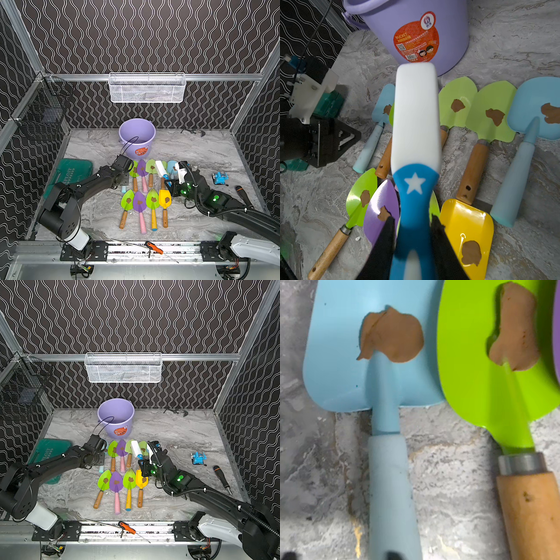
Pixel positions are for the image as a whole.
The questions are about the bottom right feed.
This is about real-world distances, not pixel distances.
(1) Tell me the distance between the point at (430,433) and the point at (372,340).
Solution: 5.1 cm.
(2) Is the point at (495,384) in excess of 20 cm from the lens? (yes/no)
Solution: No.
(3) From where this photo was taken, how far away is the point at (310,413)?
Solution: 13.4 cm.
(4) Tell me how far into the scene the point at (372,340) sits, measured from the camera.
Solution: 13.4 cm.
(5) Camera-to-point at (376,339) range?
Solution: 13.4 cm.
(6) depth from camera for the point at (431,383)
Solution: 14.4 cm.
